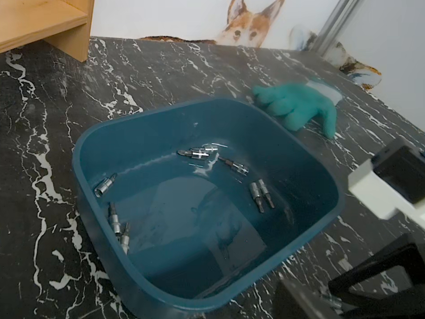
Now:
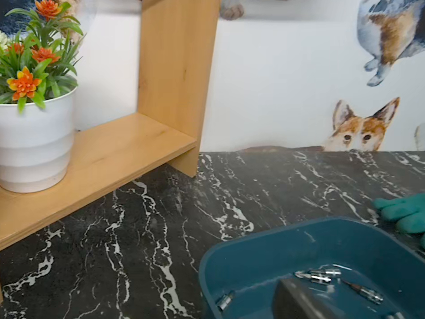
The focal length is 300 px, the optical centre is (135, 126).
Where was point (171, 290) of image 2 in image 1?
[46, 178]
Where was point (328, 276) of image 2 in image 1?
[206, 152]
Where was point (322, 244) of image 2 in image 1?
[205, 123]
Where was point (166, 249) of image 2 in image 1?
[43, 136]
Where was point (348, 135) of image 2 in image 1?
[238, 31]
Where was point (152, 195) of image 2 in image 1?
[32, 79]
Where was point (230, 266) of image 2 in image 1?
[112, 147]
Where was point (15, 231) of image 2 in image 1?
out of view
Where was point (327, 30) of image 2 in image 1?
out of view
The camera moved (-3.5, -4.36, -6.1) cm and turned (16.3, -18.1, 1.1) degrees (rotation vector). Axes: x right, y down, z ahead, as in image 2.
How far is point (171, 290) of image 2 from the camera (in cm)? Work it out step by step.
In image 1: (46, 178)
Lens distortion: small, but non-square pixels can throw off triangulation
Estimated depth ≈ 34.7 cm
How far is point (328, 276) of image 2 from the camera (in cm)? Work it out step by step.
In image 1: (206, 152)
Lens distortion: small, but non-square pixels can throw off triangulation
Estimated depth ≈ 36.2 cm
